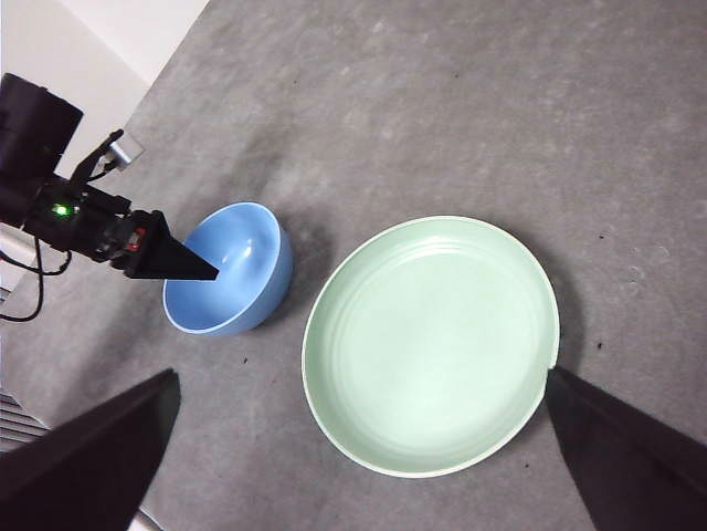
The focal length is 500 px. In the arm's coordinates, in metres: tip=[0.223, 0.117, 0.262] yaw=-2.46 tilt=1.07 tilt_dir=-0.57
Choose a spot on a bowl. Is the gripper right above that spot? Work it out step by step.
Bowl: at (238, 282)
Where the gripper would land: (563, 522)
Gap right in the picture ~ -0.264 m
Gap up in the picture ~ 0.231 m
Picture right, in the arm's axes = (cos(yaw), sin(yaw)) = (cos(-2.46), sin(-2.46)) = (-0.777, -0.630)
Picture up, in the arm's axes = (-sin(yaw), cos(yaw)) = (0.630, -0.777)
Move = gap right * picture right + gap up * picture up = -0.264 * (-0.777, -0.630) + 0.231 * (0.630, -0.777) = (0.351, -0.013) m
New position = tip + move = (0.223, 0.117) + (0.351, -0.013) = (0.574, 0.104) m
Distance to move = sqrt(0.351**2 + (-0.013)**2) = 0.351 m
Lined up (within 0.02 m)? 0.351 >= 0.02, so no
